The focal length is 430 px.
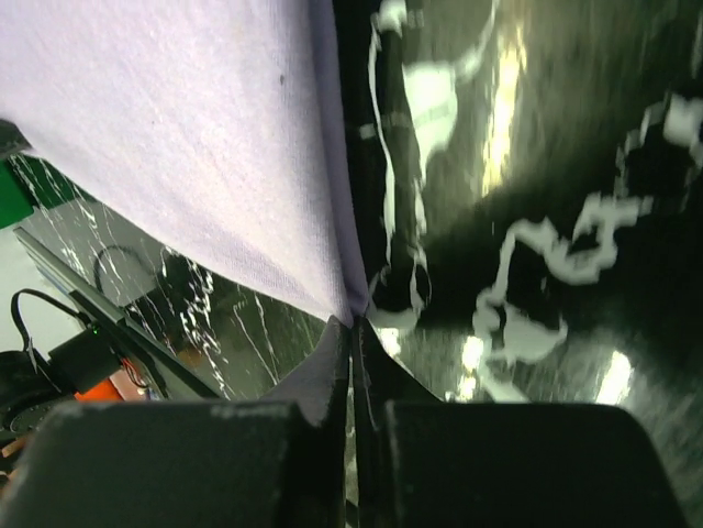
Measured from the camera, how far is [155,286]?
0.305 metres

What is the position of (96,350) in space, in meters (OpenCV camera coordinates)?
(-0.297, 0.093, 0.487)

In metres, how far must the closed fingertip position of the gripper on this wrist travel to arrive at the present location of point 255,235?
0.046

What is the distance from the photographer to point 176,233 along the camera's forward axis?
194mm

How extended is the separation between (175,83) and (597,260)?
12.9cm

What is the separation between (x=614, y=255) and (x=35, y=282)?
867 millimetres

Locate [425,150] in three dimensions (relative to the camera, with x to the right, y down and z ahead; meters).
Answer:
(0.016, -0.028, 0.100)

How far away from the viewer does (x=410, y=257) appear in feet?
0.400

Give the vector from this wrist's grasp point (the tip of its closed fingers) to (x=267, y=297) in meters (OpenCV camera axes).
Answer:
(-0.039, -0.006, 0.048)

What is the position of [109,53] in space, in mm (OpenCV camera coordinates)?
(-87, -76, 150)

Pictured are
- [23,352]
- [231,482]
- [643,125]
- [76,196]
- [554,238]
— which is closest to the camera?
[231,482]

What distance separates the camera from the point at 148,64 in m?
0.138

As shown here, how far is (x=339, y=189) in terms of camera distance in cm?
11.8

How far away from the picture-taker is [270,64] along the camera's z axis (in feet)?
0.335

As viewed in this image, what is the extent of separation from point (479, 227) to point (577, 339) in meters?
0.035

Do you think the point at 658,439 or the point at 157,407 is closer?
the point at 157,407

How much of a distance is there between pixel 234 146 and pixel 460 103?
73 millimetres

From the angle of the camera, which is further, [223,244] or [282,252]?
[223,244]

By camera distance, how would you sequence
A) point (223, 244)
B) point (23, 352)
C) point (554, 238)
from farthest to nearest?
point (23, 352) > point (223, 244) > point (554, 238)

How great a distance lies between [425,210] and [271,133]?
0.151ft

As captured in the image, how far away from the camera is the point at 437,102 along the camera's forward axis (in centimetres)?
9.2

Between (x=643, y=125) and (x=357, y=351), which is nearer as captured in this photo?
(x=643, y=125)

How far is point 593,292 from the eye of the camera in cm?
9.1

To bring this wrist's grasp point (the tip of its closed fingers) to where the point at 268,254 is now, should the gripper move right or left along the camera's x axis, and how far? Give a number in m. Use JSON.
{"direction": "left", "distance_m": 0.029}

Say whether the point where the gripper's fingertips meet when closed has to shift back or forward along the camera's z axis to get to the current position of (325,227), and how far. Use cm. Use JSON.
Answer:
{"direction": "back", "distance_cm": 2.7}

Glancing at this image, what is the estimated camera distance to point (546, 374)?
11.2 centimetres

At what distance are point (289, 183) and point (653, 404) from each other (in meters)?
0.105
